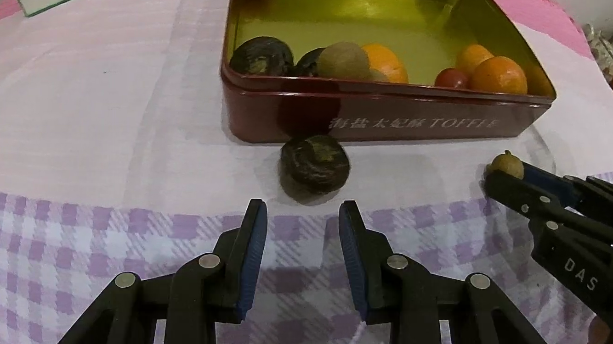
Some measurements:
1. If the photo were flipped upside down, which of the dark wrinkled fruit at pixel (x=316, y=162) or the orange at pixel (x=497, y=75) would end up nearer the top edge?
the dark wrinkled fruit
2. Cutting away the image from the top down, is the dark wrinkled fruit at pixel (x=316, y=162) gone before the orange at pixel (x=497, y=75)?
no
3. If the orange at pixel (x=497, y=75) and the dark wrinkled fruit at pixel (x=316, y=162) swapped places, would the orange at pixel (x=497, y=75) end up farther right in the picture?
no
